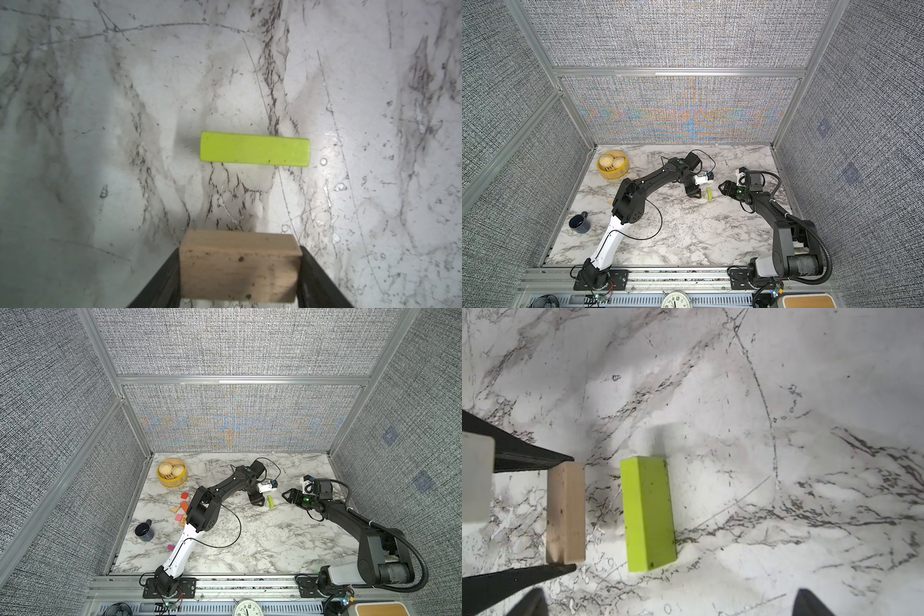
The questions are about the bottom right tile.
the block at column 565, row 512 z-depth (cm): 20
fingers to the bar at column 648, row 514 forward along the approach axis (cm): 8
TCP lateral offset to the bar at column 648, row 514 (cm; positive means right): -1
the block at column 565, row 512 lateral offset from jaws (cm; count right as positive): -6
